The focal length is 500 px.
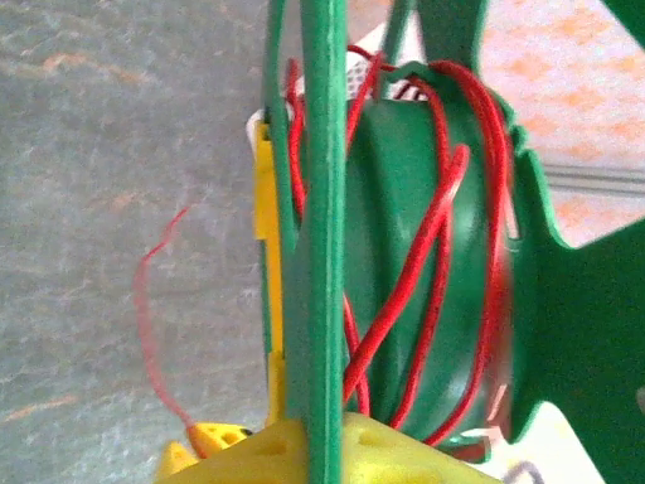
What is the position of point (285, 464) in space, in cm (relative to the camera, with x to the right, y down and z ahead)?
(-0.5, 3.3, 7.2)

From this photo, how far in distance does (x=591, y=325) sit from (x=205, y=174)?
0.428 m

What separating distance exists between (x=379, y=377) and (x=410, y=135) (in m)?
0.062

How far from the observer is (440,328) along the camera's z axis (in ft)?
0.408

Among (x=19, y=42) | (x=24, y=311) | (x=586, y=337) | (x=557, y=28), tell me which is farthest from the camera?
(x=557, y=28)

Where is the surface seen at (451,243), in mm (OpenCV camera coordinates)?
(32, 1, 124)

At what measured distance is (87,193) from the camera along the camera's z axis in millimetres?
391

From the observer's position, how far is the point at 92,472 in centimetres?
42.8

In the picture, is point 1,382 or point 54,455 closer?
point 1,382

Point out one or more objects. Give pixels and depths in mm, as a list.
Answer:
- green spool (635, 270): 106 mm

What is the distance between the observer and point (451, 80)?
0.150 metres

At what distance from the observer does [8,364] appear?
0.356 meters

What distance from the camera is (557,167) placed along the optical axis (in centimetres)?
85.2

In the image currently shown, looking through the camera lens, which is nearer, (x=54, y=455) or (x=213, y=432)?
(x=213, y=432)

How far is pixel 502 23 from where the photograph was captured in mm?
588

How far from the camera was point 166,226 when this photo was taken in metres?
0.462

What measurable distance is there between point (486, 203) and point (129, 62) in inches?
14.44

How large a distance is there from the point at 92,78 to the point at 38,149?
0.070m
